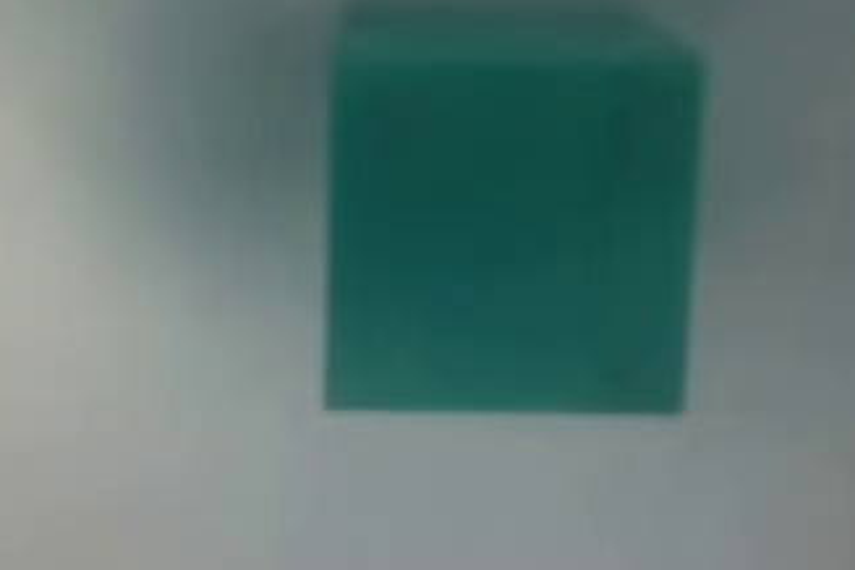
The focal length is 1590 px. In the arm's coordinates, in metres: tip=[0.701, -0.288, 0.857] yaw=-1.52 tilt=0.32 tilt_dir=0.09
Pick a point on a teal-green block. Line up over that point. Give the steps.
Teal-green block: pixel (513, 213)
Spot straight below the gripper: (397, 247)
Gap right in the image ~ 0.012 m
Gap up in the image ~ 0.011 m
Image right, in the arm's axes = (cos(yaw), sin(yaw)) = (cos(-1.52), sin(-1.52)) = (0.051, -0.999)
Image up, in the arm's axes = (-sin(yaw), cos(yaw)) = (0.999, 0.051)
Move = gap right * image right + gap up * image up = 0.012 * (0.051, -0.999) + 0.011 * (0.999, 0.051) = (0.012, -0.011) m
New position = tip + move = (0.701, -0.288) + (0.012, -0.011) = (0.713, -0.299) m
Distance to move = sqrt(0.012**2 + (-0.011)**2) = 0.016 m
Lined up before the move (within 0.02 m)? 0.016 < 0.02, so yes
